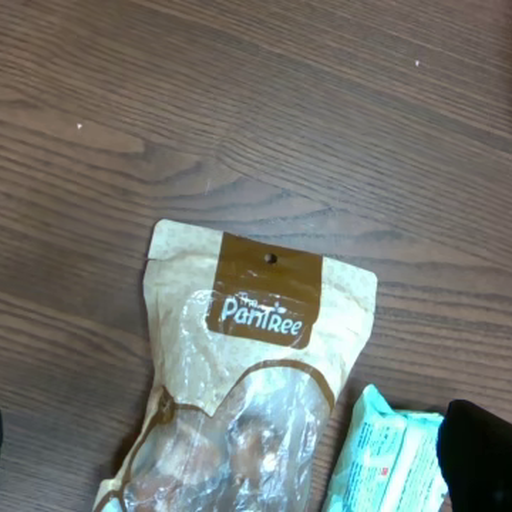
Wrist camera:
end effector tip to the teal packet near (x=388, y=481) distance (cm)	24.7
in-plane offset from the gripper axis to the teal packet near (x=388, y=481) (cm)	11.0 to the right and 18.2 down
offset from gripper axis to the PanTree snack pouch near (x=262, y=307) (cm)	3.0 to the right and 8.1 down
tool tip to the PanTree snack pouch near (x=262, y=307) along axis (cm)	17.1
